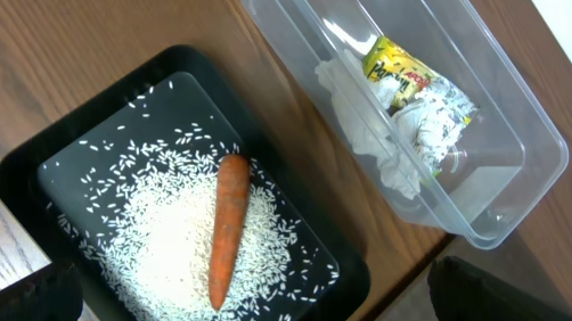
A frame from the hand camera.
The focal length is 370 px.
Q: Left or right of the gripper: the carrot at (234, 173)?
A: left
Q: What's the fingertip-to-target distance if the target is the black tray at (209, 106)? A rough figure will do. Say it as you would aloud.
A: twenty-six centimetres
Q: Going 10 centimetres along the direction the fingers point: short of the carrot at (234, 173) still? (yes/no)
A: yes
